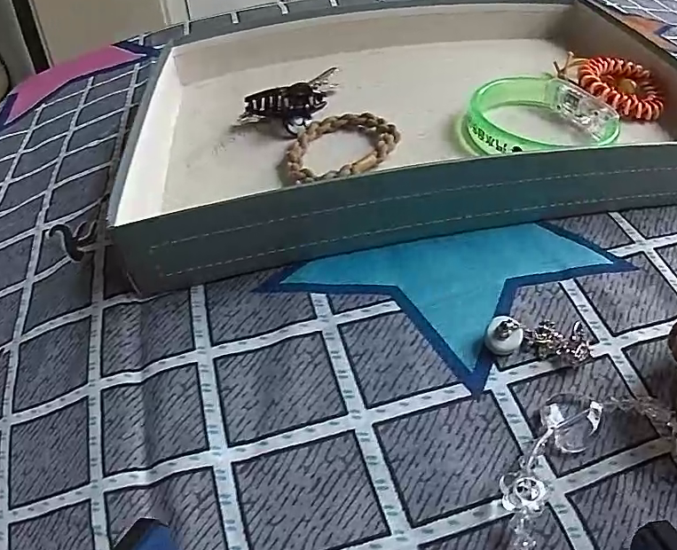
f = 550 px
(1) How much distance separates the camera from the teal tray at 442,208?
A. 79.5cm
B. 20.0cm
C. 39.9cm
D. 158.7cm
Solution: B.
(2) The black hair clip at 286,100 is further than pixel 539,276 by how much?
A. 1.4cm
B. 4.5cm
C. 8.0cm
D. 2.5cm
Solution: C.
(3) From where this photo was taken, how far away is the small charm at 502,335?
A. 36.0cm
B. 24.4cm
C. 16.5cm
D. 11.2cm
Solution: C.
